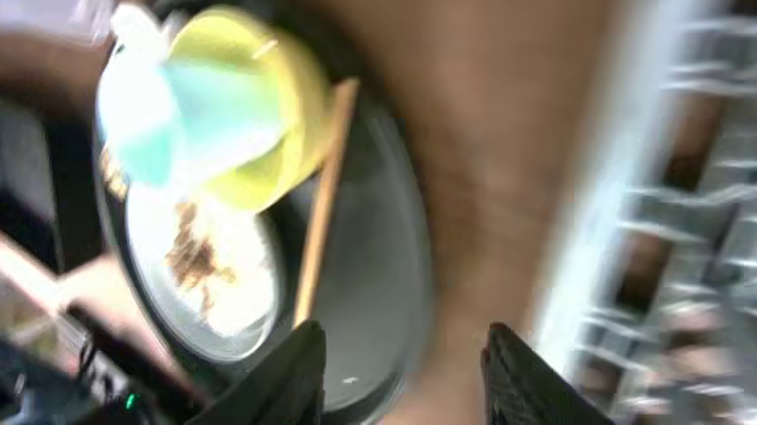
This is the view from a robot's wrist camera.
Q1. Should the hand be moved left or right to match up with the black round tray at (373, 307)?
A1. Left

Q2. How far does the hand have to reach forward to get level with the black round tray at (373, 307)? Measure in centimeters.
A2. 16.0 centimeters

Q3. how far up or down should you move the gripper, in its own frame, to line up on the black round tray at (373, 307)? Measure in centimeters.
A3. Down 12.6 centimeters

